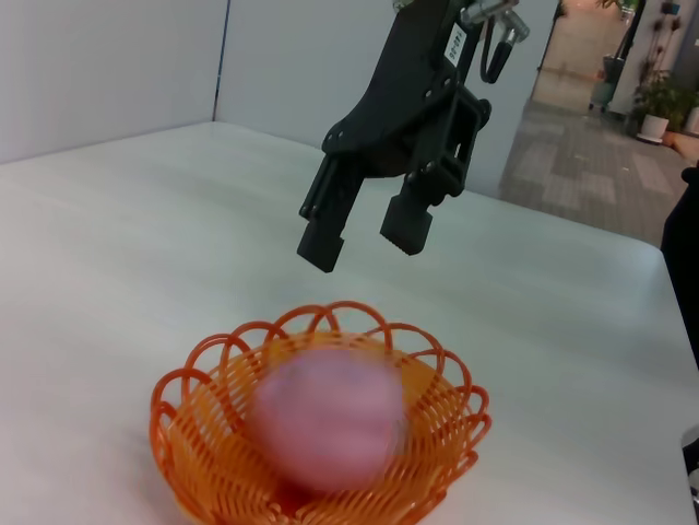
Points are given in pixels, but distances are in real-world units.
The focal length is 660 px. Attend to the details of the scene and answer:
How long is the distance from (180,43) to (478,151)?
355 millimetres

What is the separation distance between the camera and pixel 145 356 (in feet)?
1.115

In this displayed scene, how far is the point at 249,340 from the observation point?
373mm

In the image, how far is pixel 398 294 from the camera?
47.0 centimetres

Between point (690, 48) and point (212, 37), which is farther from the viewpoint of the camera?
point (690, 48)

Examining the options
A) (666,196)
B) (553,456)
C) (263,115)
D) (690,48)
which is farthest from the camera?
(690,48)

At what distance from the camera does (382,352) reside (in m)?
0.330

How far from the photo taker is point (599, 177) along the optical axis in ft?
9.248

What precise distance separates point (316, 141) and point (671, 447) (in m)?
0.572

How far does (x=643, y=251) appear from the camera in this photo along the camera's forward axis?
690 millimetres

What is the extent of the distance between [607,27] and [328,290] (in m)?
3.557

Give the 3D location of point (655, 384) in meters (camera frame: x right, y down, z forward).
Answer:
(0.198, 0.075, 0.424)

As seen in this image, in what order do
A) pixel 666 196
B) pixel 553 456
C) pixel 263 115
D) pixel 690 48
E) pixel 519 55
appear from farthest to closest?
pixel 690 48, pixel 666 196, pixel 263 115, pixel 519 55, pixel 553 456

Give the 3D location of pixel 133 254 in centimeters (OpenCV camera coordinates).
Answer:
(-13.9, -0.7, 44.5)

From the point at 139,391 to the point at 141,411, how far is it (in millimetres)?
15

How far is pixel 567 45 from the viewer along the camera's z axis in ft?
11.686

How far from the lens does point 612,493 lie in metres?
0.313

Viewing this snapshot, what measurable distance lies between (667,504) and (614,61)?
3658 mm

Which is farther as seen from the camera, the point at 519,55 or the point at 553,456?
the point at 519,55

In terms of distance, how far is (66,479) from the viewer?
0.255 metres

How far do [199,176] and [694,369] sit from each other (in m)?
0.438

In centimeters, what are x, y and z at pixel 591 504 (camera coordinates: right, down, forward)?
(11.2, 10.8, 30.3)

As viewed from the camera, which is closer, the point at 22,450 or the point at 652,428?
the point at 22,450
